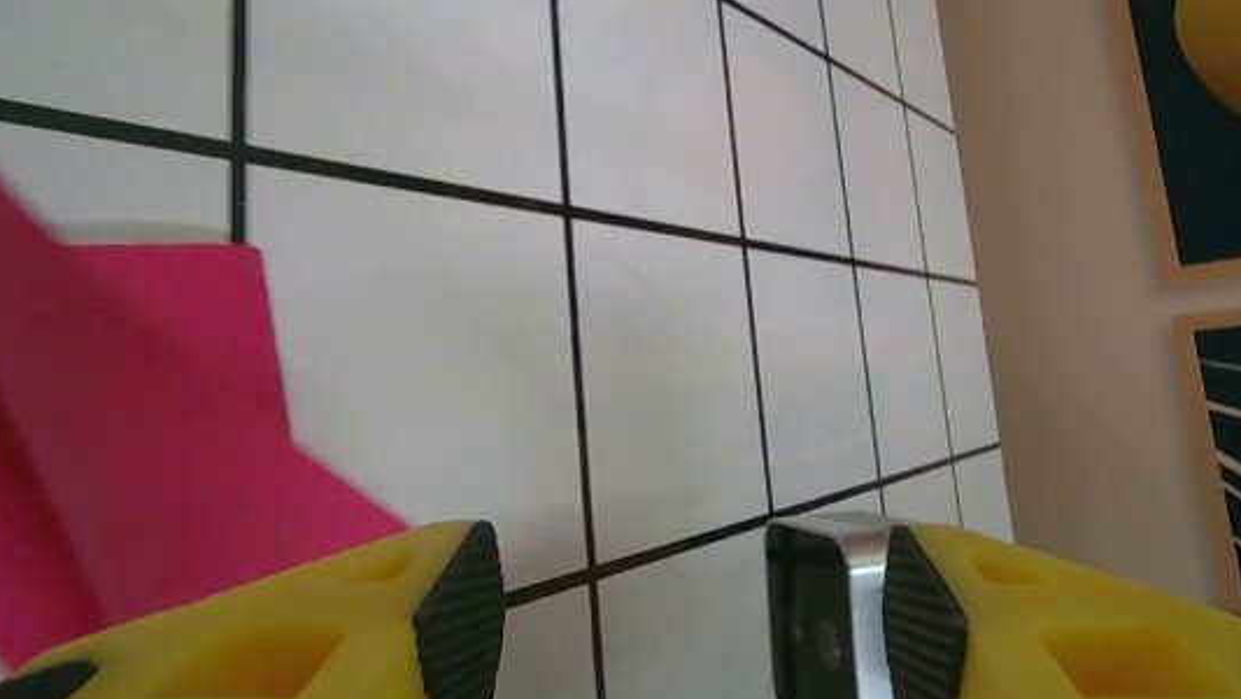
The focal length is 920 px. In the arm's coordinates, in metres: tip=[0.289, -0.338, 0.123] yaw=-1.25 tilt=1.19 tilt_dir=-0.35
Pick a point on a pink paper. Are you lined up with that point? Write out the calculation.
Pink paper: pixel (129, 427)
Going straight down, the gripper lands at: (122, 563)
Offset right in the image ≈ -0.003 m
Offset up in the image ≈ 0.022 m
Image right, in the arm's axes = (cos(yaw), sin(yaw)) = (cos(-1.25), sin(-1.25)) = (0.315, -0.949)
Image up, in the arm's axes = (-sin(yaw), cos(yaw)) = (0.949, 0.315)
Move = offset right · image right + offset up · image up = -0.003 · (0.315, -0.949) + 0.022 · (0.949, 0.315) = (0.020, 0.010) m
Goal = tip + move = (0.289, -0.338) + (0.020, 0.010) = (0.309, -0.328) m
Distance to move = √(0.020² + 0.010²) = 0.022 m
Lined up (within 0.02 m)? 0.022 ≥ 0.02, so no
